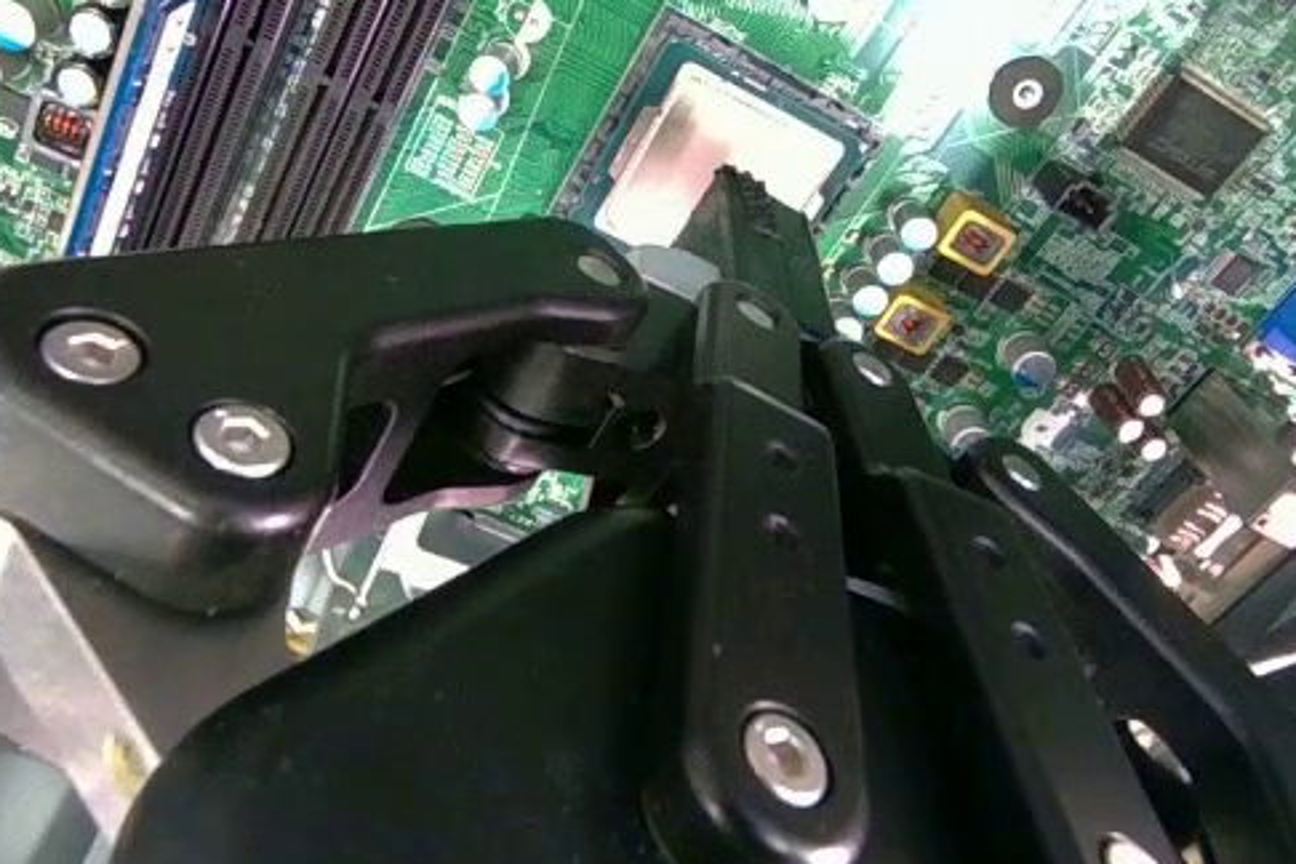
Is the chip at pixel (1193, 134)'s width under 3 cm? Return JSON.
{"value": true}
